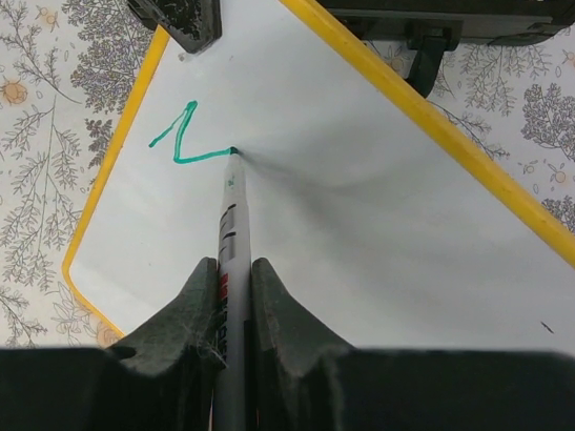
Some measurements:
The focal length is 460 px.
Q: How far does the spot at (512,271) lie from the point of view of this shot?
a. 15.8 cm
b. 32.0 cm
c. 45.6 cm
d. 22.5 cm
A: a
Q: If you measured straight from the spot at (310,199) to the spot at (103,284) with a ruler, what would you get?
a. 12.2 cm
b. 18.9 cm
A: b
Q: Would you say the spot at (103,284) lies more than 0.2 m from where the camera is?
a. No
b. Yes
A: b
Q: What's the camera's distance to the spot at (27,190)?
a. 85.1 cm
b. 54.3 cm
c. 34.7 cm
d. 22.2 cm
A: c
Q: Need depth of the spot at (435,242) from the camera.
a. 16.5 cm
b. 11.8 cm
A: a
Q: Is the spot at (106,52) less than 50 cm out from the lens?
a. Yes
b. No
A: a
